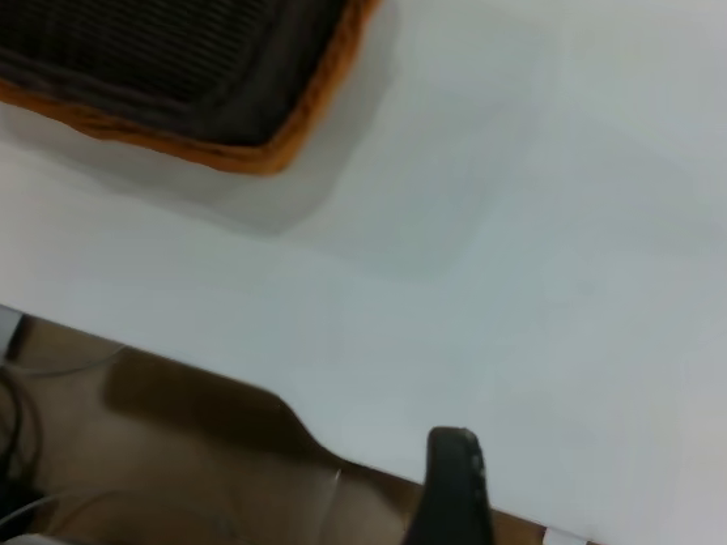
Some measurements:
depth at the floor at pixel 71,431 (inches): 49
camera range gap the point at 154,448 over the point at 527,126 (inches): 28
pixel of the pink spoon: not in frame
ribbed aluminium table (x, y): not in this picture
